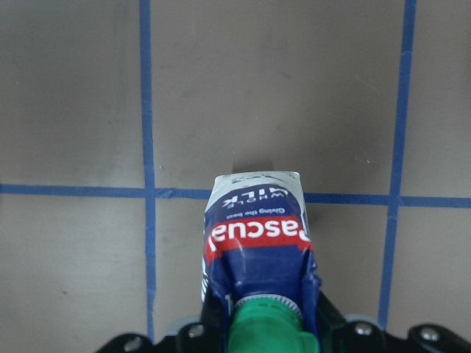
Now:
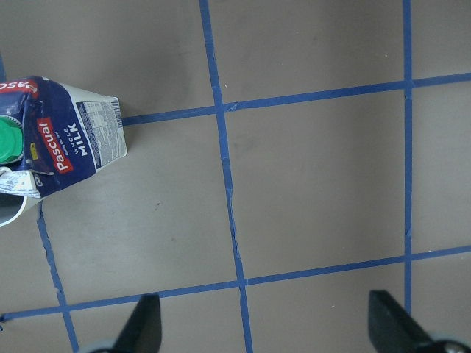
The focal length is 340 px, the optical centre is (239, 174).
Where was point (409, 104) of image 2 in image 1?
[392, 225]
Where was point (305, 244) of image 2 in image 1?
out of view
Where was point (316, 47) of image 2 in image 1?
[278, 138]
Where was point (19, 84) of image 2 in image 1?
moved
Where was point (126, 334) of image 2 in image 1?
on the gripper
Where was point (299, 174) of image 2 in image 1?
hidden
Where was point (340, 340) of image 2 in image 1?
out of view
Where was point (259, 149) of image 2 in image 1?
[193, 249]
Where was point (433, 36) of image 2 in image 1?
[433, 146]
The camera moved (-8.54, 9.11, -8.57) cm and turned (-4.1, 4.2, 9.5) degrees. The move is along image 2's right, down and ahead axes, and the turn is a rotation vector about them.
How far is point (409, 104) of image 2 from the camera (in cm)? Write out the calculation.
Same point in image 1: (392, 225)
Lens distortion: small
Without the rotation = (392, 225) rotated by (4.1, -4.2, -9.5) degrees = (366, 176)
Shift in y = 176 - 104 = 72 px
Pixels from centre = 176 - 174 = 2 px
Depth = (focal length × move down - pixels from centre × move ahead) / shift = (340 × 9.11 - 2 × (-8.57)) / 72 = (3097.4 - (-17.14)) / 72 = 3114.54 / 72 = 43.3 cm
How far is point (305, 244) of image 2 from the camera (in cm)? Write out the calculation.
Same point in image 1: out of view, so can't triangulate
Depth by eye ≈ 46.5 cm
